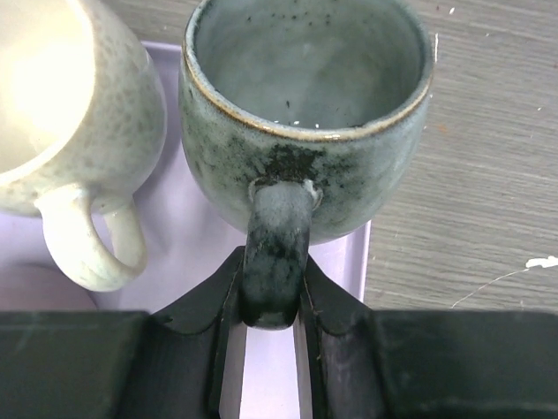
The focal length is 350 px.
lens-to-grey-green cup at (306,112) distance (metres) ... 0.15
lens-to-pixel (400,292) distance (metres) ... 0.21
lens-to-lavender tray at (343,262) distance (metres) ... 0.20
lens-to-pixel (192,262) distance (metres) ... 0.19
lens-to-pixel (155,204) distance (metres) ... 0.19
